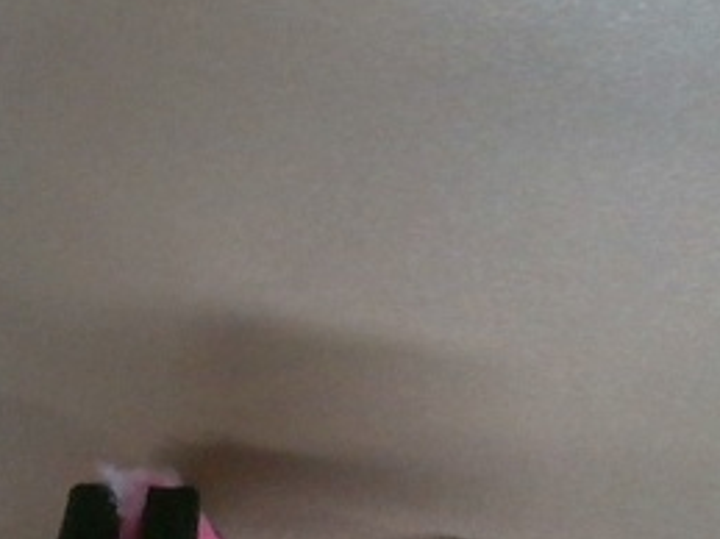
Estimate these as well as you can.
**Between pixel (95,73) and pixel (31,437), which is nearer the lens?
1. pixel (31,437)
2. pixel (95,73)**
2

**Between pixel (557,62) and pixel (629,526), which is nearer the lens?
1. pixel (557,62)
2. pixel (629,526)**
1

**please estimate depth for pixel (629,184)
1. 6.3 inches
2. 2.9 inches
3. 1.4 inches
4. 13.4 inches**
1

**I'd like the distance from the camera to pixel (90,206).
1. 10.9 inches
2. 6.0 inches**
2

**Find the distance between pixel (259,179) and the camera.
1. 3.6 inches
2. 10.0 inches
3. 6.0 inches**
3

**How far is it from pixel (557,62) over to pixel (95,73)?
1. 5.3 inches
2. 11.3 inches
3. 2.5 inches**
3

